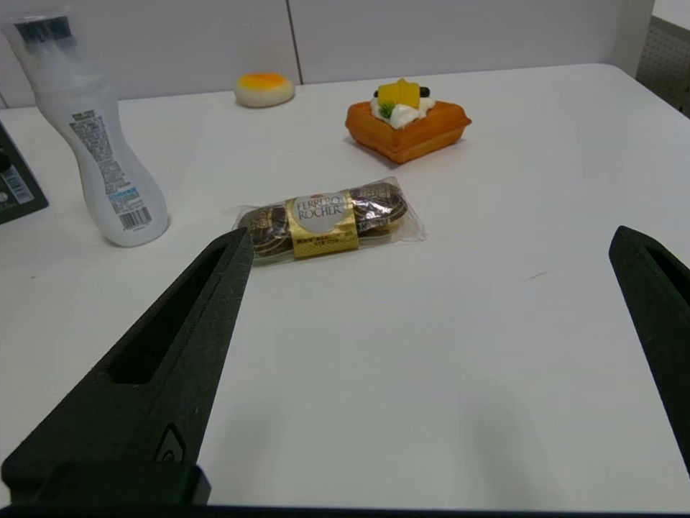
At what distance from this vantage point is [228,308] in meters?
0.104

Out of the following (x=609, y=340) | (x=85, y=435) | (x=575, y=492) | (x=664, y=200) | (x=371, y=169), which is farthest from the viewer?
(x=371, y=169)

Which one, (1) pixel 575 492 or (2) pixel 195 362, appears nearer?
(2) pixel 195 362

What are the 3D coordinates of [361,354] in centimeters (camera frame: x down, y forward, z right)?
(5.0, 24.5, 0.9)

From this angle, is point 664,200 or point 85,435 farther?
point 664,200

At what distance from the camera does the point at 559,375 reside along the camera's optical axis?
0.713 ft

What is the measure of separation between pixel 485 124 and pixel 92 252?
1.199 ft

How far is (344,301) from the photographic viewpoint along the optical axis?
279 mm

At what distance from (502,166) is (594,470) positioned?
27.0cm

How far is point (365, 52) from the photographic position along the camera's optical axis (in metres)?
0.591

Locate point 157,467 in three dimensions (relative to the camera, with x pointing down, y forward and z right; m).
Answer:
(0.026, 0.060, -0.023)

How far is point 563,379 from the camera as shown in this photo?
0.215 metres

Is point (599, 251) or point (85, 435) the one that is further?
point (599, 251)

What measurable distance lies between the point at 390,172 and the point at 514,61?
0.312 metres

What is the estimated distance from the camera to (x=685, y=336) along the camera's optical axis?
0.256 ft

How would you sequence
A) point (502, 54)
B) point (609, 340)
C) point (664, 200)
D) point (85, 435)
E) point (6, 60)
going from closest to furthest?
point (85, 435)
point (609, 340)
point (664, 200)
point (502, 54)
point (6, 60)

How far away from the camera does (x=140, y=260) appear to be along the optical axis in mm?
343

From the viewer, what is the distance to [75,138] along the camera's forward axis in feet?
0.998

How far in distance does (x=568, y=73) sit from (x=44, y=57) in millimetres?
541

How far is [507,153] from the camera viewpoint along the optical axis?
0.405 metres

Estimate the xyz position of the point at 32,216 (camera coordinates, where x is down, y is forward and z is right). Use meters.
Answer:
(-0.035, 0.413, -0.259)

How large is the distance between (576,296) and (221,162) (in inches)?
13.37

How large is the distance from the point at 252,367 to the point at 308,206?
11.6 cm
